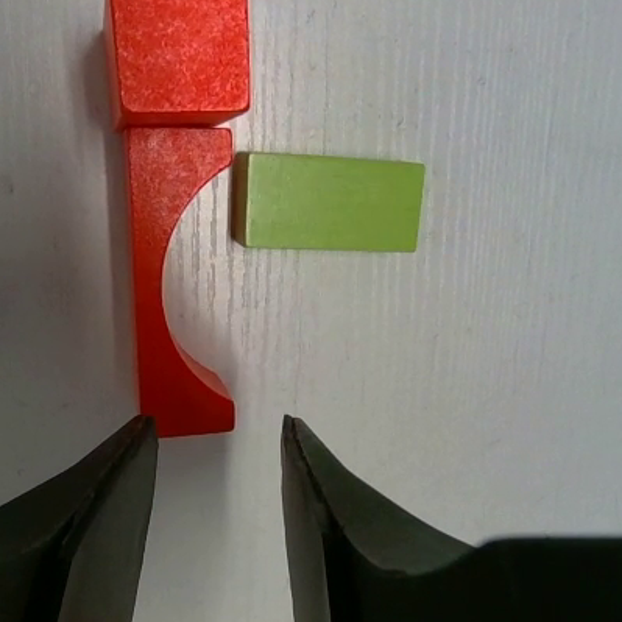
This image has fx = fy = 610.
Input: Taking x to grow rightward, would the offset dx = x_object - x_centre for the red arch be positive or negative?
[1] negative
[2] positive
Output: 1
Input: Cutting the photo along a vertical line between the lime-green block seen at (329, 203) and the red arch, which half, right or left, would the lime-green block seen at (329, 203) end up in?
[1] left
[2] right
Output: 2
